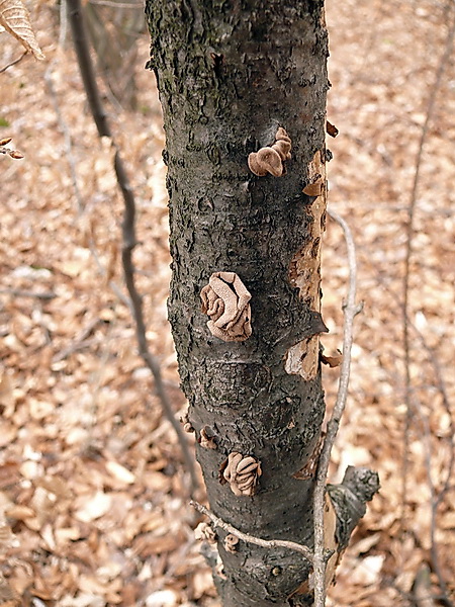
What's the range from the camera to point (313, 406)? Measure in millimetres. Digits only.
393
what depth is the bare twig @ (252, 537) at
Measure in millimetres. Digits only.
389
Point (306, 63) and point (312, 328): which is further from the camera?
point (312, 328)
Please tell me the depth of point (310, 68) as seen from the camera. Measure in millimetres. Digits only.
318
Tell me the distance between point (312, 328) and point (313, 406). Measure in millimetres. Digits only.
45
